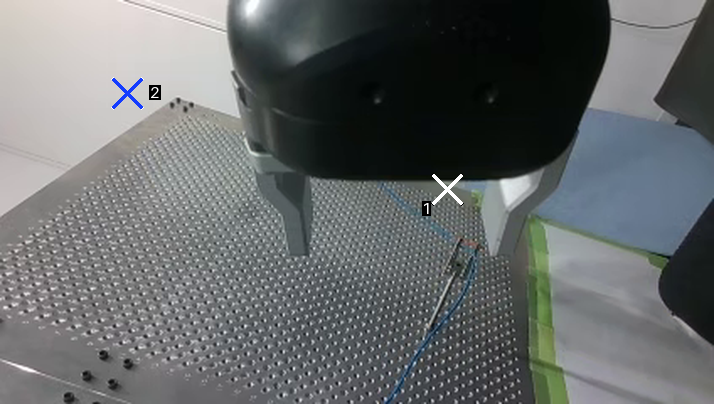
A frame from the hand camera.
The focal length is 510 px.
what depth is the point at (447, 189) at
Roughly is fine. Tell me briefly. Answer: The distance from the camera to the point at (447, 189) is 1.13 m.
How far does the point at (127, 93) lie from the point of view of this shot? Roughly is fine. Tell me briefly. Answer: The distance between the lens and the point at (127, 93) is 1.69 m.
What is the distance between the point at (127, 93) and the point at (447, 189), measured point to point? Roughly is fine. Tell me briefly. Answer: The point at (447, 189) lies at a distance from the point at (127, 93) of about 1.17 m.
